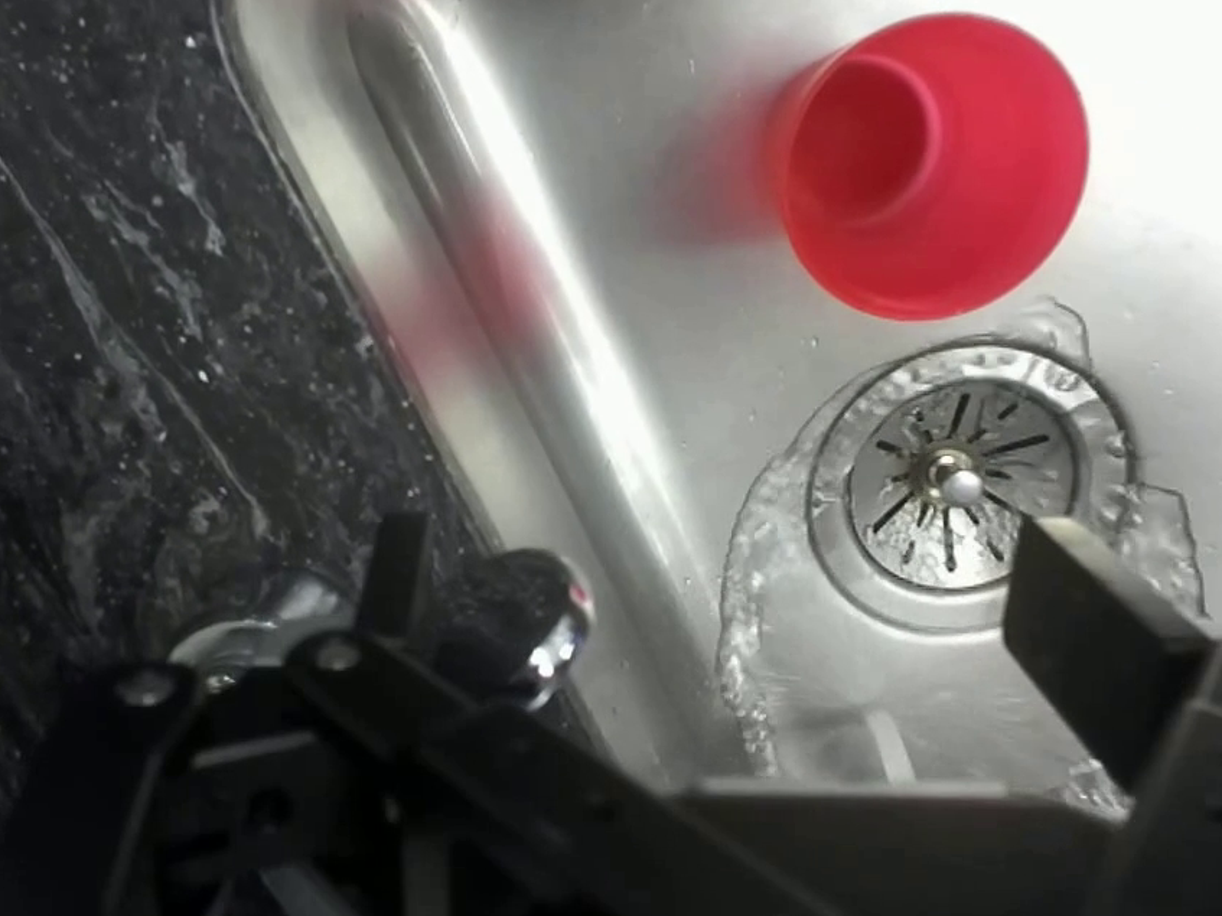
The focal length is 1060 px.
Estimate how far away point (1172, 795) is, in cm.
8.7
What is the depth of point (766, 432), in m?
0.383
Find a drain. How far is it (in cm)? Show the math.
Position in the image: (974, 442)
Edge pixels: (839, 586), (1082, 373)
Apparent span = sqrt((1082 - 839)**2 + (586 - 373)**2) = 323 px
Real span ~ 11.7 cm
Distance from the camera = focal length * real span / apparent span = 1060 * 11.7 / 323 = 38.4 cm
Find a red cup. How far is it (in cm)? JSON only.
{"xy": [929, 124], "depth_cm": 34.2}
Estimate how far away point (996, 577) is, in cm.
41.3
